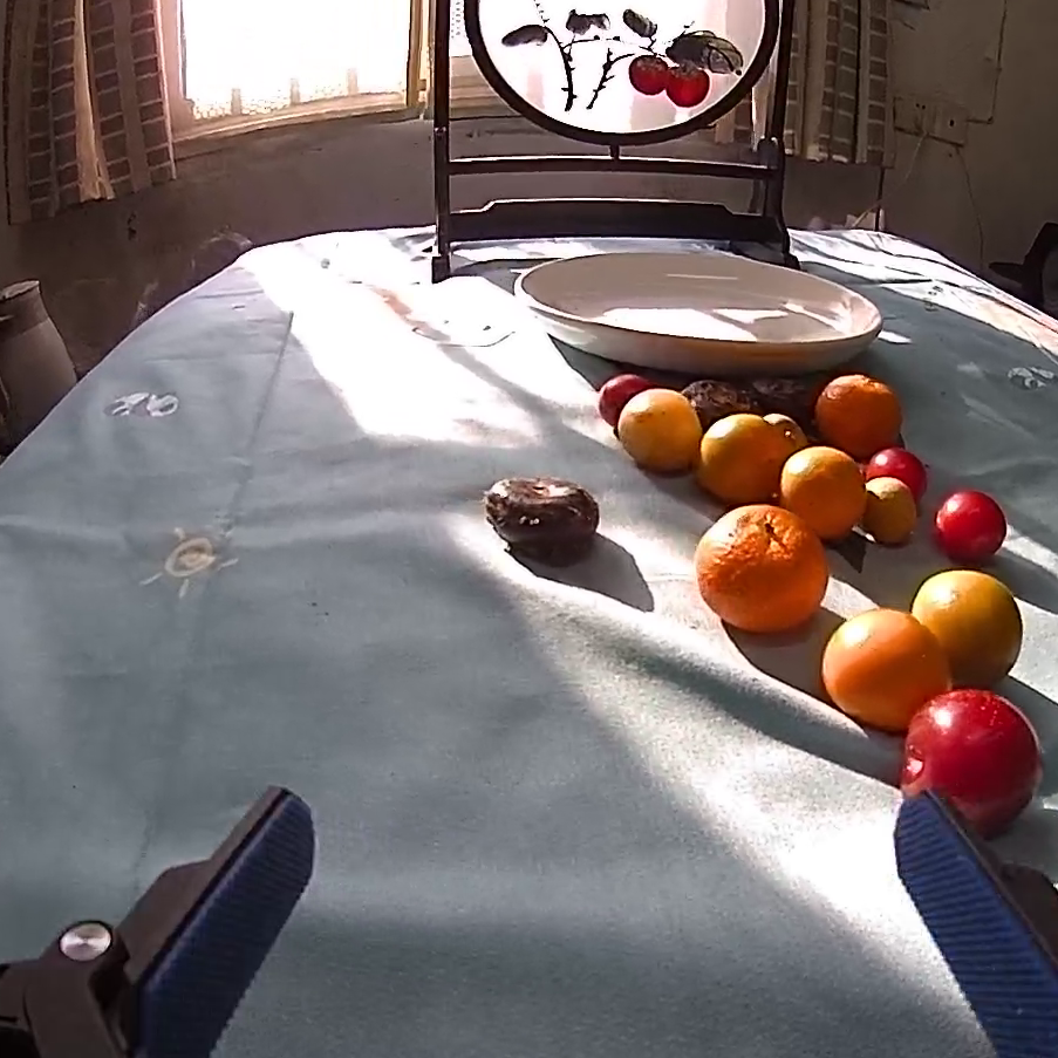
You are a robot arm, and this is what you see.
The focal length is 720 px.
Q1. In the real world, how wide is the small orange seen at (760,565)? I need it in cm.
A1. 4.4

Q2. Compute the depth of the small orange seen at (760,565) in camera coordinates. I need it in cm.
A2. 22.3

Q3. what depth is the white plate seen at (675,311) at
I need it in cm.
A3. 50.9

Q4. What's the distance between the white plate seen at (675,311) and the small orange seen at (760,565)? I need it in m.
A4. 0.349

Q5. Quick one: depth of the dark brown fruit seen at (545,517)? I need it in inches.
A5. 10.1

